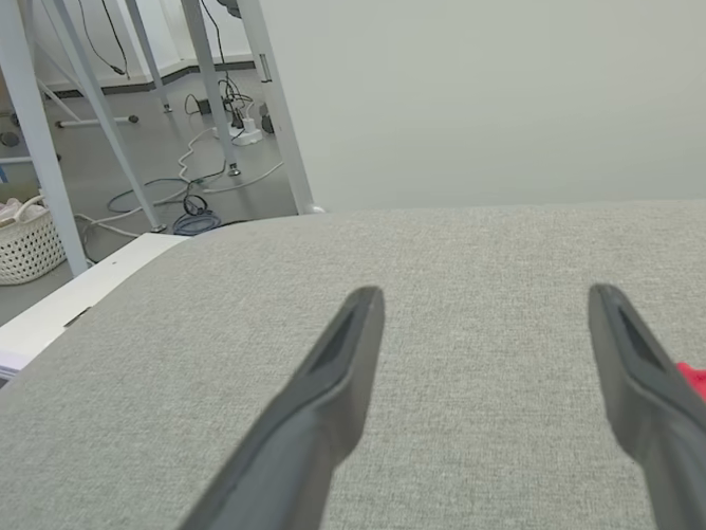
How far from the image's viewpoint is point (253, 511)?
6.4 cm

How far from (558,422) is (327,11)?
55.6 centimetres

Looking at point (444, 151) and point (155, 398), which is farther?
point (444, 151)

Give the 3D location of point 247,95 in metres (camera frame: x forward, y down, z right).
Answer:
(2.419, -0.750, -0.450)

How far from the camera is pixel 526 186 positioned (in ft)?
2.151

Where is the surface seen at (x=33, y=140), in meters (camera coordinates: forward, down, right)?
(1.035, -0.222, -0.558)

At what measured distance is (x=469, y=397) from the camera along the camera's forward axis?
0.245 meters

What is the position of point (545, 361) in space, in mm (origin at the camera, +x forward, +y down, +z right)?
(252, 50, 99)

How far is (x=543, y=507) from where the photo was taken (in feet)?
0.630

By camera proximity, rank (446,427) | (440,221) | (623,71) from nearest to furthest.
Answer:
(446,427), (440,221), (623,71)

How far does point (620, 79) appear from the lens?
54.2cm

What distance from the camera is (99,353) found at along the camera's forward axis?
1.217 feet

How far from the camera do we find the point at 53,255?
1.327 meters

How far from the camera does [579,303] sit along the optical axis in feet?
0.925

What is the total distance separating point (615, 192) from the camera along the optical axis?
24.27 inches

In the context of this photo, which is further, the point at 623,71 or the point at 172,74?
the point at 172,74

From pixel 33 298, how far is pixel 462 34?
111.9cm

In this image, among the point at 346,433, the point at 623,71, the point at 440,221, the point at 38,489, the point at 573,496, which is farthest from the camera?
the point at 623,71

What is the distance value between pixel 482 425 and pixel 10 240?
130.3 cm

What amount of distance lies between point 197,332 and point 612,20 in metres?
0.512

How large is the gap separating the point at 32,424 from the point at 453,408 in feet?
0.796

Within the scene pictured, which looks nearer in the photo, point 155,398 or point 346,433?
point 346,433

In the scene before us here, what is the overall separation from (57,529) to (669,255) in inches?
14.22
